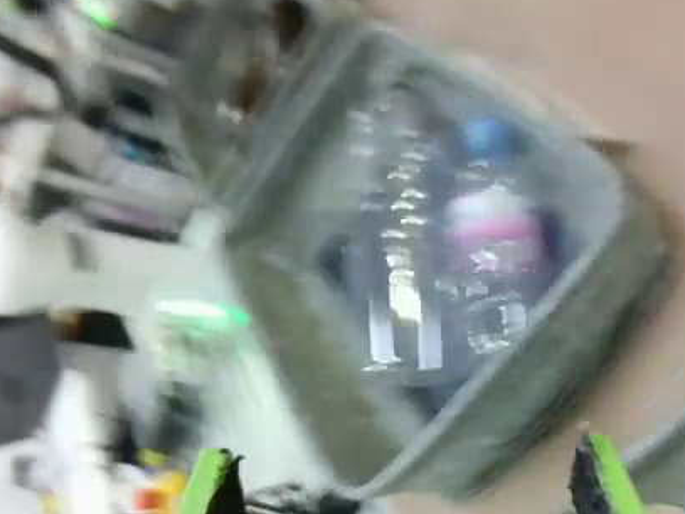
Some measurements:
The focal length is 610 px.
depth at the spot at pixel [307, 307]: 19.9 inches
point-to-point distance the spot at pixel [505, 174]–the spot at pixel [133, 189]: 89.0 inches
the spot at pixel [217, 418] depth: 35.1 inches
depth reading for the spot at pixel [551, 342]: 11.4 inches
the spot at pixel [505, 174] depth (from camera): 16.0 inches
the spot at pixel [95, 305] depth value: 33.9 inches
